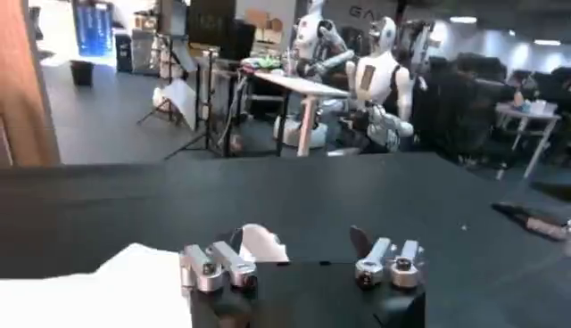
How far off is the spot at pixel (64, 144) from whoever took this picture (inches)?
About 93.4 inches
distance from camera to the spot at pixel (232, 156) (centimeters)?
About 255.7 centimeters
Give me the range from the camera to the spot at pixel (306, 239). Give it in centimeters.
About 41.0 centimeters
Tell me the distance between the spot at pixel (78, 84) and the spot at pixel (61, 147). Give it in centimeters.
About 255.0 centimeters
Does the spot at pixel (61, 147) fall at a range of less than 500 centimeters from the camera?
Yes
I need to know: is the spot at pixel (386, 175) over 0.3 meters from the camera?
Yes
